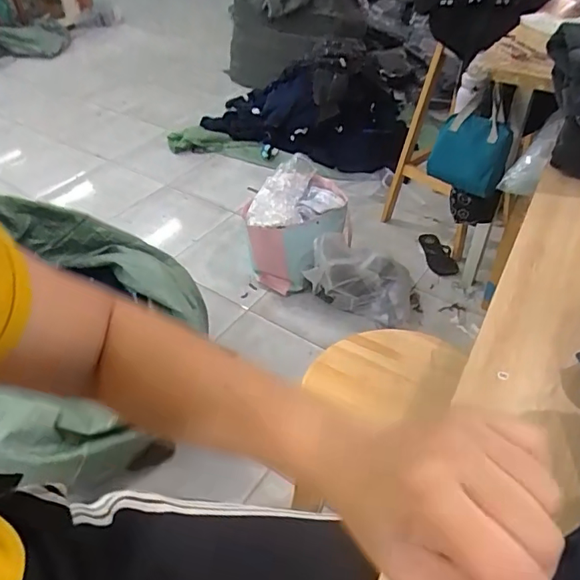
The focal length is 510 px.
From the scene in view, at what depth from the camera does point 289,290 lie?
1778 mm

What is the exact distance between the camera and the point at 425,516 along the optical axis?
0.198 m

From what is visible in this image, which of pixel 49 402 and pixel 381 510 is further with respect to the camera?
pixel 49 402

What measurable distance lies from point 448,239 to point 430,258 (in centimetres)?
10.2

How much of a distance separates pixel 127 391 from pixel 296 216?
135.8 cm

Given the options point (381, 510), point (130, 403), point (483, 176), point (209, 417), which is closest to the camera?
point (381, 510)

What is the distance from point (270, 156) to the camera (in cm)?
243.5

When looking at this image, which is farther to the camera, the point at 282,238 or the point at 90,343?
the point at 282,238

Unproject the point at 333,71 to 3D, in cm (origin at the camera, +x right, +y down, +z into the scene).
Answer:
(19.8, -100.6, 233.2)

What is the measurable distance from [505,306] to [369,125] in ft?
6.088

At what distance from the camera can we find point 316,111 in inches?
98.16

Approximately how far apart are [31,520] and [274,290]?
1436mm

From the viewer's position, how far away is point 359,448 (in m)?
0.248

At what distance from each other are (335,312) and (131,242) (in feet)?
2.214

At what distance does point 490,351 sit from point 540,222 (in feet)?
0.906

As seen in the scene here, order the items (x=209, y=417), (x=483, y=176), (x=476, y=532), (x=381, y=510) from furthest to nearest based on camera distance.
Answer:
(x=483, y=176) > (x=209, y=417) > (x=381, y=510) > (x=476, y=532)

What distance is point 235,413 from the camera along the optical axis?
29.2cm

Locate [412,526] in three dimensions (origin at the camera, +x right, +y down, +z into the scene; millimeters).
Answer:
(50, 95, 205)

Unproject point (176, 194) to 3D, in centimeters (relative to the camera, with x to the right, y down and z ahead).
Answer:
(-50.6, -42.3, 225.5)

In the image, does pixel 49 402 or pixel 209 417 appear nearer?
pixel 209 417

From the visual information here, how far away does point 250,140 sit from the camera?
8.286 ft

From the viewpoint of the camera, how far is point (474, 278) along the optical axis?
1.711 meters

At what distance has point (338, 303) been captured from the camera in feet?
5.457
